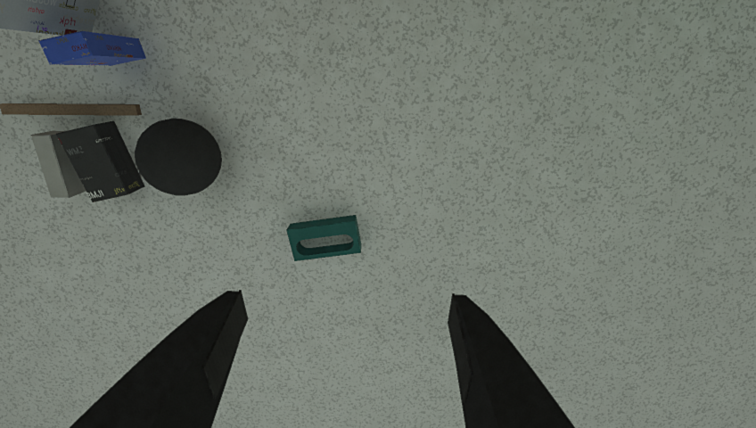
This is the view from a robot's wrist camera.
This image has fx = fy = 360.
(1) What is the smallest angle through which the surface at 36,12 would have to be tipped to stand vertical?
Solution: Roughly 0 deg
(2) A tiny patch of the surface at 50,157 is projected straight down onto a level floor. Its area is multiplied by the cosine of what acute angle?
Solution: Roughly 1 deg
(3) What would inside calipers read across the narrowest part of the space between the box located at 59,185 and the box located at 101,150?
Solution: Roughly 0.3 inches
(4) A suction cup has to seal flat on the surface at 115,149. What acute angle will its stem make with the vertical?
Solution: Roughly 90 deg
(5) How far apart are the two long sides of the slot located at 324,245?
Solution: Roughly 0.7 inches
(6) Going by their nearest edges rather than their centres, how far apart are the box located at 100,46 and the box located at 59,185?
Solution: Roughly 3.1 inches
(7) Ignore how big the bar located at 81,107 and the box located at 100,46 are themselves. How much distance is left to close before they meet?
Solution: Roughly 1.3 inches
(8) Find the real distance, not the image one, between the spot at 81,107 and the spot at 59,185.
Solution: Roughly 3.0 inches
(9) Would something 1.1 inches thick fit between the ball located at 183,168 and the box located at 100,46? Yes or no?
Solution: Yes
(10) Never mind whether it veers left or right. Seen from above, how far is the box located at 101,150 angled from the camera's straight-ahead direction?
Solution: Roughly 14 deg
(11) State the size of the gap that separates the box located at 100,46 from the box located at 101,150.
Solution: Roughly 1.9 inches
